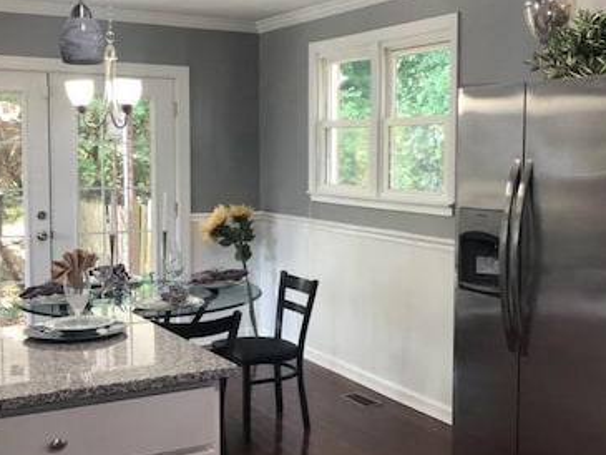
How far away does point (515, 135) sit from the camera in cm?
292

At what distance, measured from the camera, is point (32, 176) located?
5577 millimetres

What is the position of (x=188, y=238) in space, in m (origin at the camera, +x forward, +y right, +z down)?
(6.11, -0.83, 0.08)

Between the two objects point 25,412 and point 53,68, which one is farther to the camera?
point 53,68

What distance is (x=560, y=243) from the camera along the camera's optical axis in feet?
9.04

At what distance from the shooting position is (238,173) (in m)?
6.32

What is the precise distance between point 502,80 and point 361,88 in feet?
4.52

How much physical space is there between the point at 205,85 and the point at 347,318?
200 centimetres

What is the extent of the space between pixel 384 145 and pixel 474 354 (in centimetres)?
213

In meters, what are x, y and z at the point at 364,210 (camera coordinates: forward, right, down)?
(5.24, 0.38, -0.11)

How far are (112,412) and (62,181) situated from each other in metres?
3.73

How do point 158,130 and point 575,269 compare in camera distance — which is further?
point 158,130

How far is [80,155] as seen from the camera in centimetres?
571

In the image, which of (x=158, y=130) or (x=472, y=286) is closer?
(x=472, y=286)

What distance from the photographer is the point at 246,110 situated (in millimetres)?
6305

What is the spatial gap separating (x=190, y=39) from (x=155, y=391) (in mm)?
4192

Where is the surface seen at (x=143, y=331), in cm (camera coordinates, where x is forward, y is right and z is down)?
(277, -52, 34)

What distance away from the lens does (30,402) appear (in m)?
2.07

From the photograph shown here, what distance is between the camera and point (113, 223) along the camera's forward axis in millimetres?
5873

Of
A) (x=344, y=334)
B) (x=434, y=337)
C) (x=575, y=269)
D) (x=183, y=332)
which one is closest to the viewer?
(x=575, y=269)

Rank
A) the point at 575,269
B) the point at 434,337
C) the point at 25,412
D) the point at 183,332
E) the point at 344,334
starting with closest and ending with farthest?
the point at 25,412 → the point at 575,269 → the point at 183,332 → the point at 434,337 → the point at 344,334

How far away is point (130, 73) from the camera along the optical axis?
5808 millimetres

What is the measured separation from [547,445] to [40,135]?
398cm
